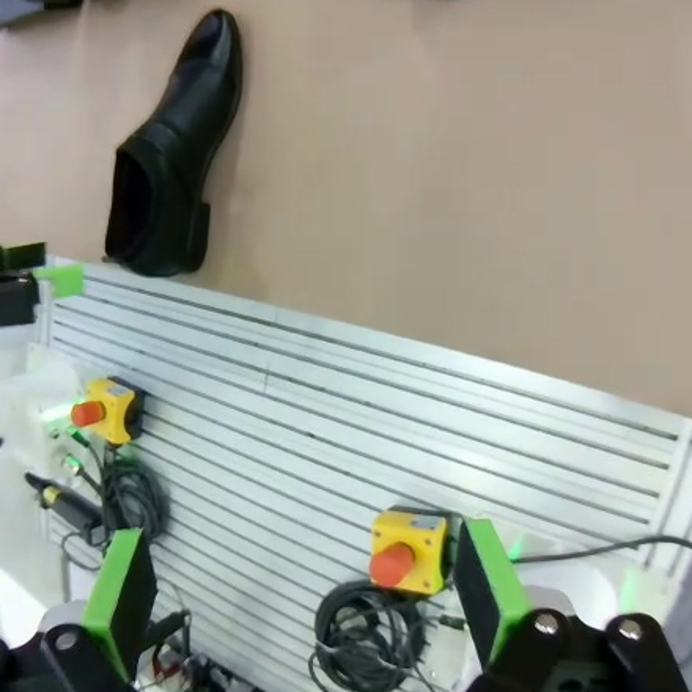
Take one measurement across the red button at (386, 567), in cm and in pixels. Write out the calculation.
True size ≈ 5.2 cm
Endpoints: (373, 581), (409, 545)
Size in pixels = √((409 − 373)² + (581 − 545)²) = 51 px
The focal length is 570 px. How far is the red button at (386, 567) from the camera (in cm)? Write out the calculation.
Distance from the camera = focal length × true size ÷ size in pixels = 570 × 5.2 ÷ 51 = 58.1 cm
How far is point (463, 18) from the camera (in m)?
0.383
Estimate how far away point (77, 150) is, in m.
0.650
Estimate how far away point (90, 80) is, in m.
0.623
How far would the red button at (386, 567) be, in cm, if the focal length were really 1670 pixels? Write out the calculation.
Distance from the camera = focal length × true size ÷ size in pixels = 1670 × 5.2 ÷ 51 = 170.3 cm
